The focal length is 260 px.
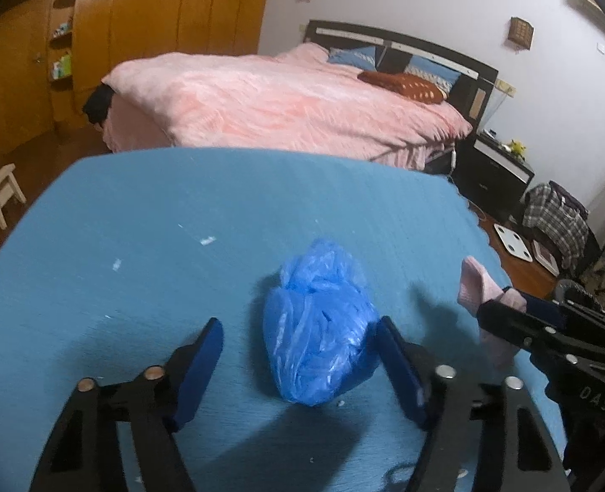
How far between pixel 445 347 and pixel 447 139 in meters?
1.35

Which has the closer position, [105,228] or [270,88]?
[105,228]

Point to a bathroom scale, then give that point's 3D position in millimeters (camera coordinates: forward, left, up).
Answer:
[514,243], at (1255, -1374, 25)

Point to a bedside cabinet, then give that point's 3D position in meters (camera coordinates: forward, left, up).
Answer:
[497,176], at (1.315, -1.302, 0.473)

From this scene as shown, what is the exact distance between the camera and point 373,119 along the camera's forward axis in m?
0.64

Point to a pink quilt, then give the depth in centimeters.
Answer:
(282, 104), 47.7 centimeters

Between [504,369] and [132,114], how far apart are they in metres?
1.00

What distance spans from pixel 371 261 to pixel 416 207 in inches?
5.04

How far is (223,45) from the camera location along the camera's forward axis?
2.28 metres

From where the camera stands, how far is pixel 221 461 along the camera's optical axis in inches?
3.43

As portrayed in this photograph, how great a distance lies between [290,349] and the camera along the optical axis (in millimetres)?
105

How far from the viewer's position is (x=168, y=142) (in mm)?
424

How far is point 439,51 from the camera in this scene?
4.555ft

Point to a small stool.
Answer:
(1, 193)

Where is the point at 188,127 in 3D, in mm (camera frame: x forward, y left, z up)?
(373, 191, 202)

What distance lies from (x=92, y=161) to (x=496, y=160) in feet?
6.32

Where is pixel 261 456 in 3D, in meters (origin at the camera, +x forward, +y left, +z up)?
(0.093, 0.019, -0.102)

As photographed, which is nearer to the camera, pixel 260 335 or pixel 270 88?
pixel 260 335

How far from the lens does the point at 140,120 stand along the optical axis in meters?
0.57

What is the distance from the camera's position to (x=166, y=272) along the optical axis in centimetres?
16.1

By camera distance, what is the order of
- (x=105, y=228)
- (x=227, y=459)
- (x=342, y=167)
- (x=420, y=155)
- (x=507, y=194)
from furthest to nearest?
(x=507, y=194)
(x=420, y=155)
(x=342, y=167)
(x=105, y=228)
(x=227, y=459)
